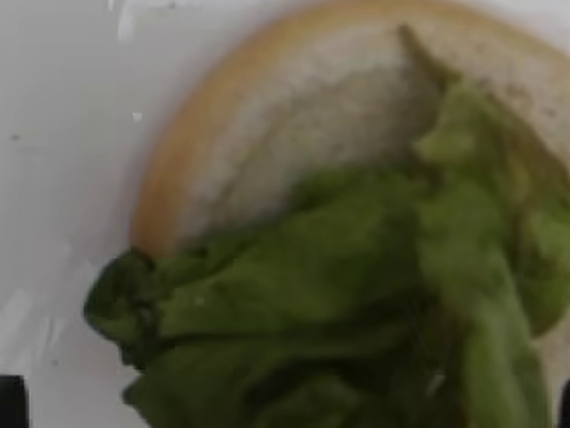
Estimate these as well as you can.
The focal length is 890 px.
Input: I'd like to know which is nearer the camera: the surface at (6, 310) or the surface at (403, 11). Answer in a sentence.
Output: Of the two, the surface at (6, 310) and the surface at (403, 11), the one nearest the camera is the surface at (403, 11).
Input: How much distance separates the camera from the surface at (259, 407)? Roughly is fine. Answer in a sentence.
Output: The estimated depth of the surface at (259, 407) from the camera is 5 in.
Input: Determine the distance from the surface at (259, 407) to the surface at (6, 310). Roughly is fine. Answer in a sentence.
Output: The real-world distance between the surface at (259, 407) and the surface at (6, 310) is approximately 3 in.
Input: What's the depth of the surface at (199, 328) in this frame? Roughly is fine. Answer in a sentence.
Output: The depth of the surface at (199, 328) is 5 in.
